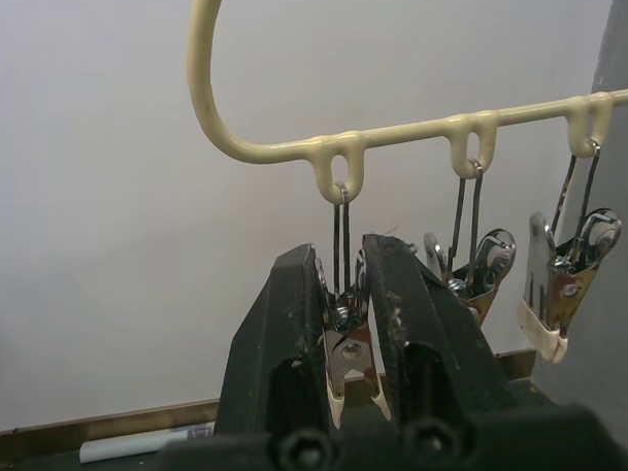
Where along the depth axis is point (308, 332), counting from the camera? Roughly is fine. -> ~7 centimetres
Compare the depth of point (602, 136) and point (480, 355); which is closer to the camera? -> point (480, 355)
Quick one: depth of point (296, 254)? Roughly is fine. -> ~10 centimetres
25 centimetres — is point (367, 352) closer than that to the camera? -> yes
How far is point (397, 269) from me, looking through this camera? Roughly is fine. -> ~8 centimetres
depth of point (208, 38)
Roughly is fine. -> ~8 centimetres
